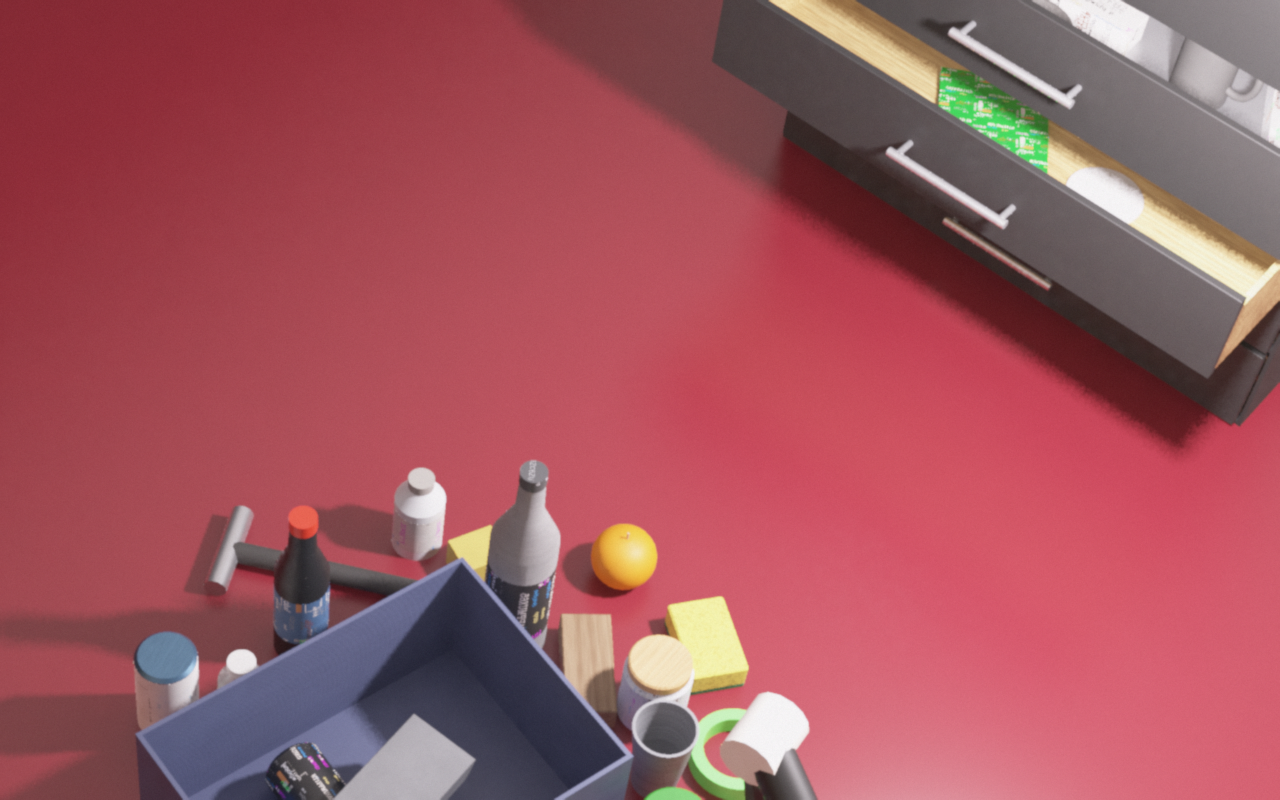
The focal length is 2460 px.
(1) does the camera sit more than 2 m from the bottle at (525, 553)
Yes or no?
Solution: Yes
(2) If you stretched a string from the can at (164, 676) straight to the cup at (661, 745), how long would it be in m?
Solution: About 0.54 m
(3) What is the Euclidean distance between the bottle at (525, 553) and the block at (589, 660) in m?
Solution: About 0.19 m
